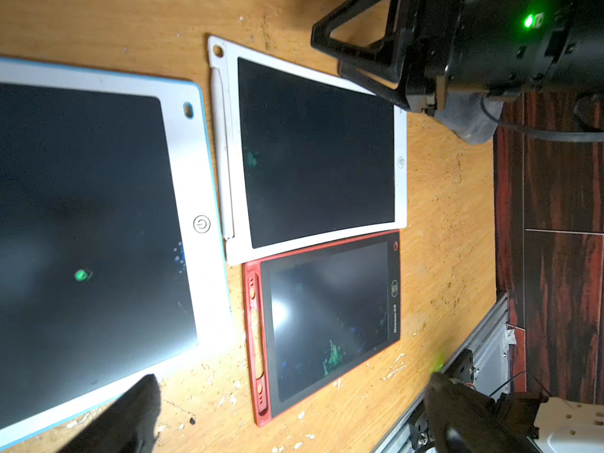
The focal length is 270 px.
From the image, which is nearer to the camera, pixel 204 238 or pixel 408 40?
pixel 408 40

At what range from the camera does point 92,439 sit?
0.061 metres

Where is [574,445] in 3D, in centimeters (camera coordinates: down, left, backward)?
(22.3, -29.5, -30.4)

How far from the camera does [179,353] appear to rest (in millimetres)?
192

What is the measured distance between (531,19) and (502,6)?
0.055 ft

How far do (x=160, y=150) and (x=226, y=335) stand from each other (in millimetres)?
142

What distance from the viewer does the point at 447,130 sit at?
43.7 centimetres

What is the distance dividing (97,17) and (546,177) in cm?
69.3

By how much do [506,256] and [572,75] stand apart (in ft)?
1.872

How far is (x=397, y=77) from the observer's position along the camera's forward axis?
172 millimetres

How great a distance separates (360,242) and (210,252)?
17.6 cm

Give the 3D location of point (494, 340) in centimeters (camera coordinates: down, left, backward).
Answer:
(23.0, -40.9, -59.8)

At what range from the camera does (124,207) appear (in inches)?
6.59

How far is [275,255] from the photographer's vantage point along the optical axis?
9.57 inches

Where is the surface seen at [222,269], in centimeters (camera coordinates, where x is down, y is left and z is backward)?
(3.2, 6.3, -21.1)

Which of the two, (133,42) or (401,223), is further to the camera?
(401,223)

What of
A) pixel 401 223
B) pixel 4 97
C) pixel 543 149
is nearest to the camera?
pixel 4 97

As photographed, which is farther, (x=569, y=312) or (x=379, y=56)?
(x=569, y=312)

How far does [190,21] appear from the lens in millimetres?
190

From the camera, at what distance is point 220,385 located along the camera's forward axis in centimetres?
21.8

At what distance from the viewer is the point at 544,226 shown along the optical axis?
56.0 centimetres

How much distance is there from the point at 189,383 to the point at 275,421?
103 mm

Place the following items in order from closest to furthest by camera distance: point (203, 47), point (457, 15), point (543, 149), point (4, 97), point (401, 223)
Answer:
point (4, 97), point (457, 15), point (203, 47), point (401, 223), point (543, 149)
